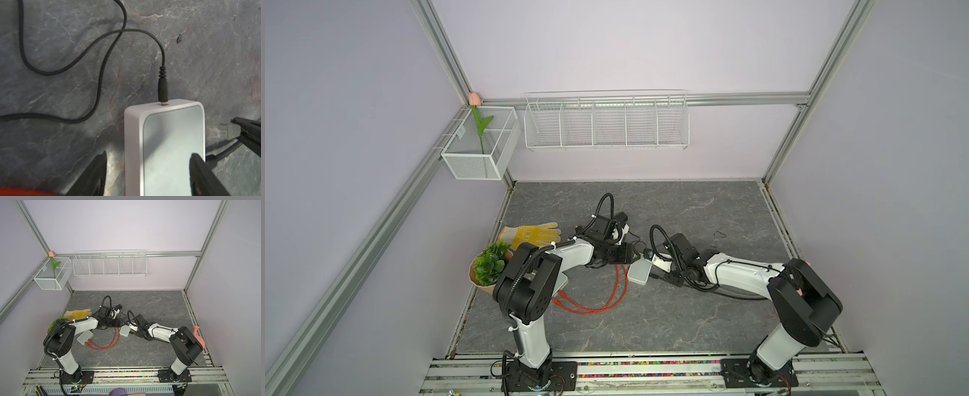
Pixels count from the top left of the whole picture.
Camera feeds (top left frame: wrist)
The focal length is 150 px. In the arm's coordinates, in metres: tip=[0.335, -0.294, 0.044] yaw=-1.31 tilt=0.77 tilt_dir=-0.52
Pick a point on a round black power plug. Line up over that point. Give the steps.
Round black power plug: pixel (162, 88)
Where the gripper would land: (135, 158)
Gap right in the picture ≈ 0.029 m
Gap up in the picture ≈ 0.043 m
Picture right, in the arm's axes = (cos(yaw), sin(yaw)) = (cos(-1.31), sin(-1.31)) = (0.258, -0.966)
Picture up, in the arm's axes = (-sin(yaw), cos(yaw)) = (0.966, 0.258)
Move = gap right × picture right + gap up × picture up = 0.029 × (0.258, -0.966) + 0.043 × (0.966, 0.258) = (0.049, -0.017) m
Target = tip + move = (0.335, -0.294) + (0.049, -0.017) = (0.384, -0.311) m
Length of the move = √(0.049² + (-0.017)²) = 0.052 m
Lined up before moving (within 0.02 m)? 0.052 ≥ 0.02, so no
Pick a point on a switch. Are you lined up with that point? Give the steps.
Switch: pixel (172, 155)
Where the gripper would land: (135, 158)
Gap right in the picture ≈ 0.031 m
Gap up in the picture ≈ -0.004 m
Picture right, in the arm's axes = (cos(yaw), sin(yaw)) = (cos(-1.31), sin(-1.31)) = (0.258, -0.966)
Picture up, in the arm's axes = (-sin(yaw), cos(yaw)) = (0.966, 0.258)
Move = gap right × picture right + gap up × picture up = 0.031 × (0.258, -0.966) + (-0.004) × (0.966, 0.258) = (0.004, -0.031) m
Target = tip + move = (0.335, -0.294) + (0.004, -0.031) = (0.339, -0.325) m
Length of the move = √(0.004² + (-0.031)²) = 0.031 m
Lined up (within 0.02 m)? 0.031 ≥ 0.02, so no
